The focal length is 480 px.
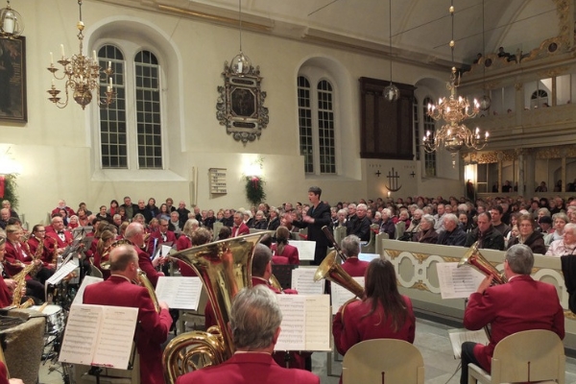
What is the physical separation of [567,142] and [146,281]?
58.6 ft

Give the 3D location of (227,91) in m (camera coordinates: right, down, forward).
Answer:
(-1.87, -3.08, 14.61)

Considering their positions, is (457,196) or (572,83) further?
(457,196)

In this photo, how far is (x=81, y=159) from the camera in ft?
40.4

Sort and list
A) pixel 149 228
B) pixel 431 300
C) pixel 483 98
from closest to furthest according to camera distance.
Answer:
pixel 431 300, pixel 149 228, pixel 483 98

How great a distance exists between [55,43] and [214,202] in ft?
19.4

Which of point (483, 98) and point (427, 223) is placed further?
point (483, 98)

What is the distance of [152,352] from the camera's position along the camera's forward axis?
3.07 meters

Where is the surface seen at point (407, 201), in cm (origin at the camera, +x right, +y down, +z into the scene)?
(420, 32, 1673)

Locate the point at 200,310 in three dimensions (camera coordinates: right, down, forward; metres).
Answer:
(-0.88, 1.19, 4.77)

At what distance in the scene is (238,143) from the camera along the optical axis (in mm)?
14930

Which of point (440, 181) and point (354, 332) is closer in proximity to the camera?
point (354, 332)

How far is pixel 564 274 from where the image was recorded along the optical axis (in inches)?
167

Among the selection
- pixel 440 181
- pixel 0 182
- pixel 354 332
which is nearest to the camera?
pixel 354 332

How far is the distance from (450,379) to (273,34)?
43.8 feet

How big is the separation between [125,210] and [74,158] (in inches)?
75.5

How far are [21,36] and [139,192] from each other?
4757 millimetres

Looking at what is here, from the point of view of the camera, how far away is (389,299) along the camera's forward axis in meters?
2.76

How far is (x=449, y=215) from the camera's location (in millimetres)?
6680

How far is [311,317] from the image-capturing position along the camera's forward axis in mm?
2709

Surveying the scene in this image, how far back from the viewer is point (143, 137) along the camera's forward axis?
47.0ft

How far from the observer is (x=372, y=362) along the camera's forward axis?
8.50ft

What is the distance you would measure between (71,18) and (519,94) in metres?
15.8
